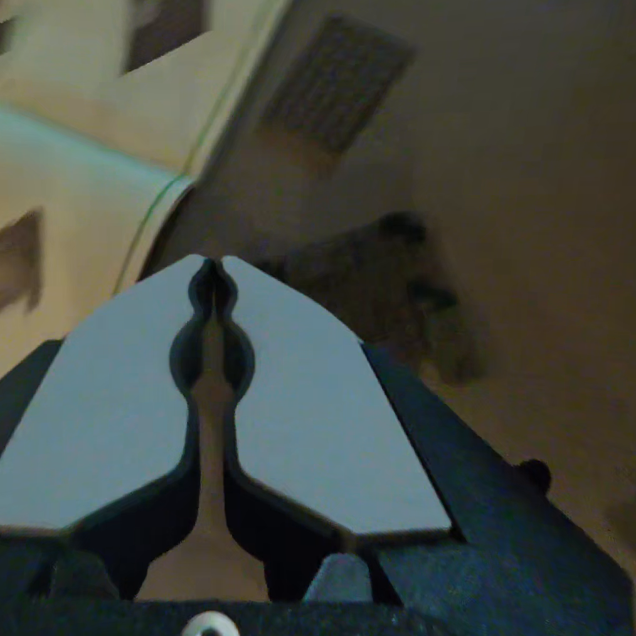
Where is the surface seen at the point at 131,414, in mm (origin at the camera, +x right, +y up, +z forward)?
(-30, -15, 76)

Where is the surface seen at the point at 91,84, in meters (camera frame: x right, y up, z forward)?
(-0.130, 0.134, 0.261)

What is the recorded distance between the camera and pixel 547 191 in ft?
0.808

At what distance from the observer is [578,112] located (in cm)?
25.0

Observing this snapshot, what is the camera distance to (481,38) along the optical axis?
0.256m

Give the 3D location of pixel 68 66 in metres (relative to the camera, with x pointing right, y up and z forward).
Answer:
(-0.146, 0.147, 0.263)

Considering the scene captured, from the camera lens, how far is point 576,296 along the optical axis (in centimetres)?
24.0

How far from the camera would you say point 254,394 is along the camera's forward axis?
0.274 ft

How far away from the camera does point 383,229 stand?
0.245m

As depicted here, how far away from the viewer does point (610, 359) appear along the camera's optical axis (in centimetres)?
23.6

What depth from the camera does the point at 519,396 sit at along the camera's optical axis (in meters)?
0.236

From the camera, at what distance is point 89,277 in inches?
9.34
